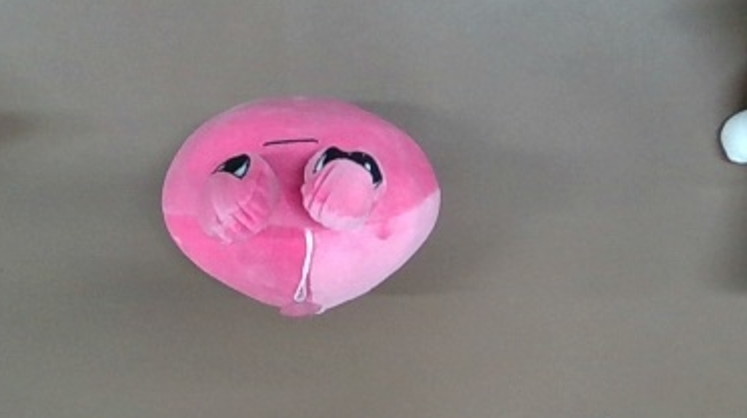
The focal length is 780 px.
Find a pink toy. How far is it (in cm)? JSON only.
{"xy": [299, 201], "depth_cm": 47.1}
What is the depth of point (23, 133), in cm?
62.6
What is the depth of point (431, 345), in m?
0.64
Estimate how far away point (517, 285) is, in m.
0.63
